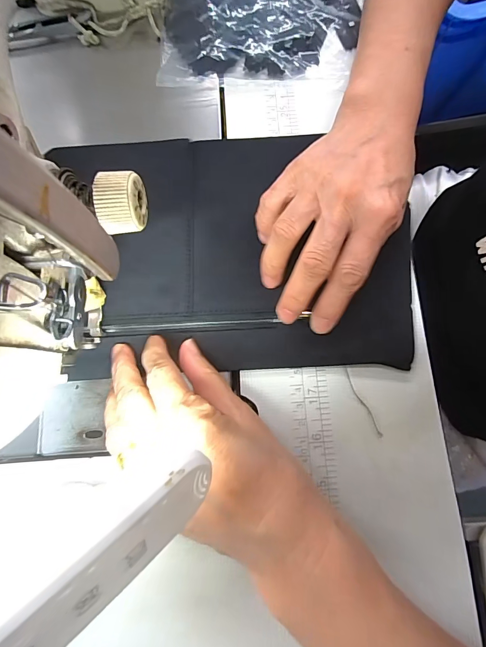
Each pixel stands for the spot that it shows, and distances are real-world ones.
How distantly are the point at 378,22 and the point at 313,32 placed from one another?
60mm

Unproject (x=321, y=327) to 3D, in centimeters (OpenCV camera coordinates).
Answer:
(4.9, 0.1, 22.4)

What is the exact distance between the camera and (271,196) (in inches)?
8.15

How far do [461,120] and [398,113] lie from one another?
17.54 inches

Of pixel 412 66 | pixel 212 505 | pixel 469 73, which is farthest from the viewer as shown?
pixel 469 73

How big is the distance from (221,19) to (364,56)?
114mm

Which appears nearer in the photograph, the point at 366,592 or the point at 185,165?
the point at 366,592

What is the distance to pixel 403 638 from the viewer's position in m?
0.166

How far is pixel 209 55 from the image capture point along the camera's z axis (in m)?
0.240

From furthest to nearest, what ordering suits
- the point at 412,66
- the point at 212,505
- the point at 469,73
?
the point at 469,73 → the point at 412,66 → the point at 212,505

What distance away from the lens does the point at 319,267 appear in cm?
19.3

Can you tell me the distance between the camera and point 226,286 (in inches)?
9.18

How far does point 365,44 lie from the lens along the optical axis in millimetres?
207

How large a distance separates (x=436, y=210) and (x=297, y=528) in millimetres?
357

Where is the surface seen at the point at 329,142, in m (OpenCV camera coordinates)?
(0.052, -0.110, 0.203)

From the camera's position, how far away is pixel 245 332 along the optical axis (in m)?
0.230

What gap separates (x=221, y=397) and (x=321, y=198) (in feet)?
0.397

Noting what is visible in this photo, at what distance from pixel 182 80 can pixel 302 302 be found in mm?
187

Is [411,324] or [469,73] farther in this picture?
[469,73]

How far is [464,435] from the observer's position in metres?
0.392

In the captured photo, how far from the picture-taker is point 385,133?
19.6cm

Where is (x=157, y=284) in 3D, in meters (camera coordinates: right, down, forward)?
(-0.054, -0.026, 0.229)

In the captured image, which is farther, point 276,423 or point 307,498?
point 276,423
